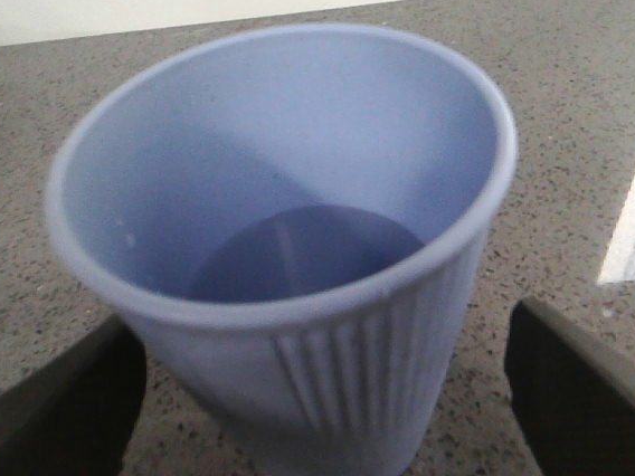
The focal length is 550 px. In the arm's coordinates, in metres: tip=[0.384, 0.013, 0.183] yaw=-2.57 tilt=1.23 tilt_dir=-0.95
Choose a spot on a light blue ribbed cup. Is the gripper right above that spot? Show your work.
Light blue ribbed cup: at (256, 124)
Going straight down, the gripper lands at: (362, 470)
Offset right in the picture ≈ -0.015 m
Offset up in the picture ≈ 0.047 m
Picture right, in the arm's axes = (cos(yaw), sin(yaw)) = (cos(-2.57), sin(-2.57)) = (-0.841, -0.541)
Picture up, in the arm's axes = (-sin(yaw), cos(yaw)) = (0.541, -0.841)
Move = offset right × picture right + offset up × picture up = -0.015 × (-0.841, -0.541) + 0.047 × (0.541, -0.841) = (0.038, -0.031) m
Target = tip + move = (0.384, 0.013) + (0.038, -0.031) = (0.422, -0.018) m
Distance to move = √(0.038² + (-0.031)²) = 0.049 m
Lined up (within 0.02 m)? 0.049 ≥ 0.02, so no
